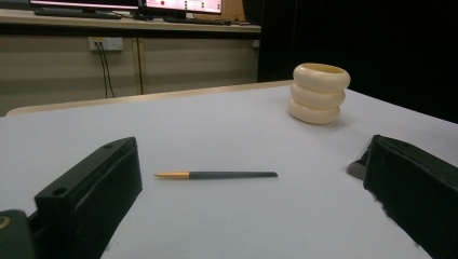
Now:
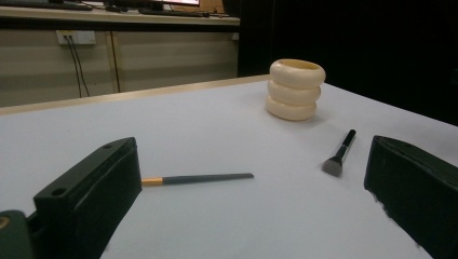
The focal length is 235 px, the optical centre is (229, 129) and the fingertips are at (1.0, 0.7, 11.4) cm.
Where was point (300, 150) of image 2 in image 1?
[324, 152]
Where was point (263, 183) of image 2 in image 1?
[286, 183]
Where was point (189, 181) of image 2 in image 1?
[214, 177]
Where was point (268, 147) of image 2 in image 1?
[291, 148]
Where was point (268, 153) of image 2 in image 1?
[291, 154]
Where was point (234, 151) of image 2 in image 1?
[257, 151]
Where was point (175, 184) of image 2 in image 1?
[200, 179]
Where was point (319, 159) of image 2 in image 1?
[343, 161]
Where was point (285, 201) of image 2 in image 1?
[309, 200]
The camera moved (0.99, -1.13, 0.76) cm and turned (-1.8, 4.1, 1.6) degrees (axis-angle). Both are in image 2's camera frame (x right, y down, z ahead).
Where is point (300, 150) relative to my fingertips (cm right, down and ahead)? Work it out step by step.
In image 1: (324, 152)
Lens distortion: small
Without the rotation = (324, 152) rotated by (1.8, -4.1, -1.6) degrees = (305, 142)
Shift in y = 142 - 150 = -8 px, too small to triangulate
Depth ≈ 35.6 cm
Right of the camera = (x - centre x) · depth / focal length = (300 - 229) · 35.6 / 235 = 10.8 cm
Down from the camera = (y - centre y) · depth / focal length = (150 - 129) · 35.6 / 235 = 3.2 cm
From the fingertips = (right, down, depth) - fingertips = (10.8, 3.2, 35.6) - (1.0, 0.7, 11.4) = (9.8, 2.5, 24.2) cm
Between the fingers? no
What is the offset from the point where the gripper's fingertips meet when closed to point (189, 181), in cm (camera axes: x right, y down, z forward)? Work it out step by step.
In image 1: (214, 177)
Lens distortion: small
Without the rotation = (214, 177) rotated by (1.8, -4.1, -1.6) degrees = (198, 170)
Shift in y = 170 - 181 = -11 px
Pixels from centre = 170 - 129 = 41 px
Depth = (focal length · move down - pixels from centre · move ahead) / shift = (235 · (-1.13) - 41 · 0.76) / (-11) = (-265.55 - 31.16) / (-11) = -296.71 / (-11) = 27.0 cm
Right of the camera = (x - centre x) · depth / focal length = (189 - 229) · 27.0 / 235 = -4.6 cm
Down from the camera = (y - centre y) · depth / focal length = (181 - 129) · 27.0 / 235 = 6.0 cm
From the fingertips = (right, down, depth) - fingertips = (-4.6, 6.0, 27.0) - (1.0, 0.7, 11.4) = (-5.6, 5.3, 15.6) cm
Between the fingers? no
